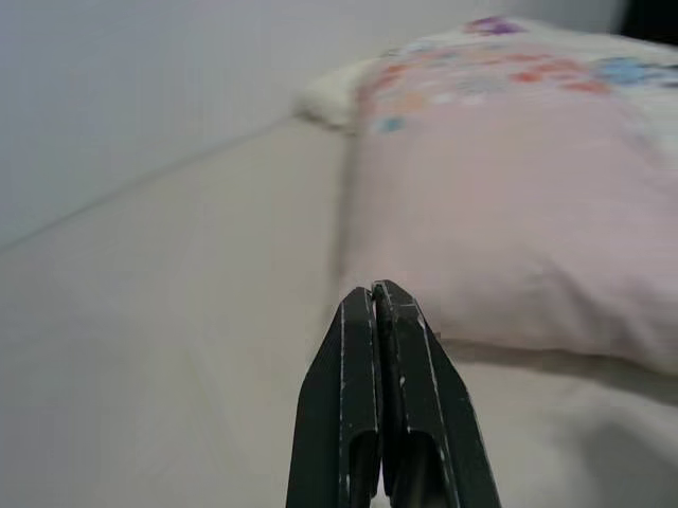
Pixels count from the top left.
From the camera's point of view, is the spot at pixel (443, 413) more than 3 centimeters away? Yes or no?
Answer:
Yes.
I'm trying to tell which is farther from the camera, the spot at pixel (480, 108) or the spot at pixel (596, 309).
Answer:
The spot at pixel (480, 108).
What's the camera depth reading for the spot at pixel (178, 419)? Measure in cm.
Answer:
45.8 centimeters.
